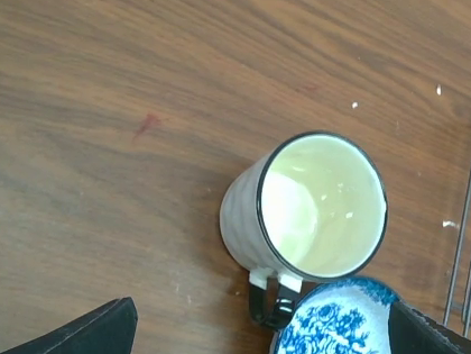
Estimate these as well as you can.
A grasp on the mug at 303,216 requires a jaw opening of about 4.3in.
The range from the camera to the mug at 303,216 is 13.4in.
